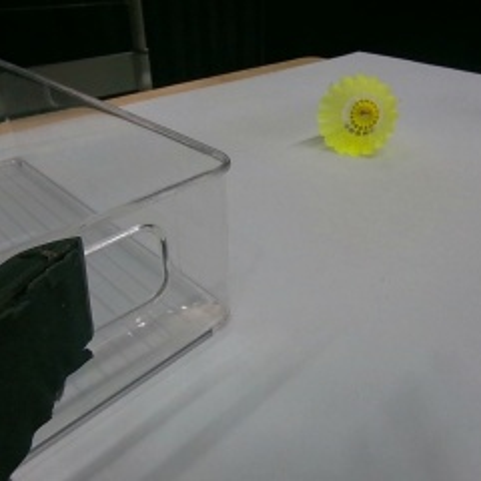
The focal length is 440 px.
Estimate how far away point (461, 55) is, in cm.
69.1
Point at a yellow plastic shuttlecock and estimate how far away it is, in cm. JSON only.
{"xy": [357, 109], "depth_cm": 35.7}
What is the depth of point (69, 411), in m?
0.16
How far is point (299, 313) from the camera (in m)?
0.21
